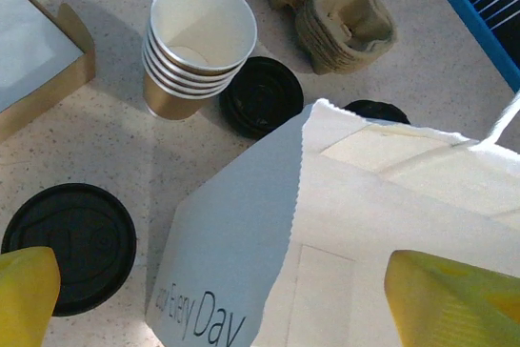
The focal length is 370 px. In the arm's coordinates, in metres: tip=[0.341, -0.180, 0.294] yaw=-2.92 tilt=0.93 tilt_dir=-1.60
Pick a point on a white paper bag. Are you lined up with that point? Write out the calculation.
White paper bag: at (282, 243)
Spot straight below the gripper: (125, 286)
Gap right in the picture ≈ 0.027 m
Gap up in the picture ≈ 0.009 m
Picture right, in the arm's axes = (cos(yaw), sin(yaw)) = (cos(-2.92), sin(-2.92)) = (-0.976, -0.220)
Picture up, in the arm's axes = (-sin(yaw), cos(yaw)) = (0.220, -0.976)
Move = gap right × picture right + gap up × picture up = 0.027 × (-0.976, -0.220) + 0.009 × (0.220, -0.976) = (-0.024, -0.015) m
Goal = tip + move = (0.341, -0.180) + (-0.024, -0.015) = (0.317, -0.195) m
Distance to move = √((-0.024)² + (-0.015)²) = 0.028 m
Lined up (within 0.02 m)? 0.028 ≥ 0.02, so no
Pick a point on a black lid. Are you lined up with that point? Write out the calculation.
Black lid: at (78, 219)
Spot straight below the gripper: (125, 286)
Gap right in the picture ≈ -0.044 m
Gap up in the picture ≈ 0.040 m
Picture right, in the arm's axes = (cos(yaw), sin(yaw)) = (cos(-2.92), sin(-2.92)) = (-0.976, -0.220)
Picture up, in the arm's axes = (-sin(yaw), cos(yaw)) = (0.220, -0.976)
Move = gap right × picture right + gap up × picture up = -0.044 × (-0.976, -0.220) + 0.040 × (0.220, -0.976) = (0.052, -0.029) m
Goal = tip + move = (0.341, -0.180) + (0.052, -0.029) = (0.393, -0.209) m
Distance to move = √(0.052² + (-0.029)²) = 0.060 m
Lined up (within 0.02 m)? 0.060 ≥ 0.02, so no
